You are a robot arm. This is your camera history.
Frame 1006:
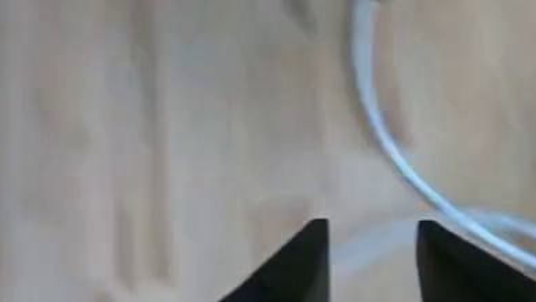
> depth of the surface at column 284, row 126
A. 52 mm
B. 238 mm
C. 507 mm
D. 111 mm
B
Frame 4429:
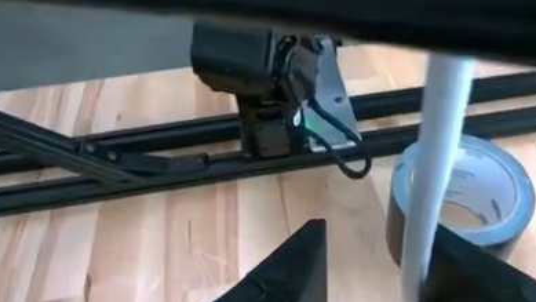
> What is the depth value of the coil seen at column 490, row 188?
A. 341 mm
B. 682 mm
A
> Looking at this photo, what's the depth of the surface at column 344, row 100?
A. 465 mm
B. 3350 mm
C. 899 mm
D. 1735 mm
A
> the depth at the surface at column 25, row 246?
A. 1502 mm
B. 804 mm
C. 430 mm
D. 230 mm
C
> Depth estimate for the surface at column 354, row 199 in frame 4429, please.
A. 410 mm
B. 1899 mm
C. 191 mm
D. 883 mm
A
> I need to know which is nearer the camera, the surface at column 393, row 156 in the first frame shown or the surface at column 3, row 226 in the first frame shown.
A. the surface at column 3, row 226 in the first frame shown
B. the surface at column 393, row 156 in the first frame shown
B
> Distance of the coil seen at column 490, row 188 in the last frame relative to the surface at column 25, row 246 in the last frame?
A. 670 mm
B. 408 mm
B
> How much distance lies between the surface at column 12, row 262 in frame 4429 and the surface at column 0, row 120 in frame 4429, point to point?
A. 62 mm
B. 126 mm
B
